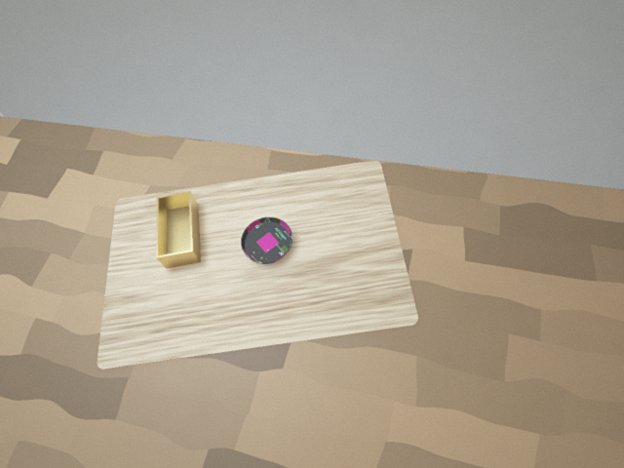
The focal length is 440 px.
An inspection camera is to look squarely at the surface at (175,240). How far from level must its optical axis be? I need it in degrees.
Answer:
90°
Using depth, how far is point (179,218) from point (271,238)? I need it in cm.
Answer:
17.0 centimetres
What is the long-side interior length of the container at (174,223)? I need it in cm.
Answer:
11.0 centimetres
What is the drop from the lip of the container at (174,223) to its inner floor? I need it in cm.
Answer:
3.9 centimetres
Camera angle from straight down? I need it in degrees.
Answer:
29°
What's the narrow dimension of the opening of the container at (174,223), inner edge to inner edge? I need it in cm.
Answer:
5.2 centimetres
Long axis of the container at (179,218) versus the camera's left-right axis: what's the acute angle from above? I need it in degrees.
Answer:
81°
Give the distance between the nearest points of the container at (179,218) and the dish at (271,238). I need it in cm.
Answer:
7.1 centimetres
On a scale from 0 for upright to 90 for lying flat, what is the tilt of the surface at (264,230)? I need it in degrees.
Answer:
90°
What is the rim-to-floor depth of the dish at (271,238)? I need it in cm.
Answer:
1.0 centimetres
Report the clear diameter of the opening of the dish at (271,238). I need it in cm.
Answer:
8.3 centimetres
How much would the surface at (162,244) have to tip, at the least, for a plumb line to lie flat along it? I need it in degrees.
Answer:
2°
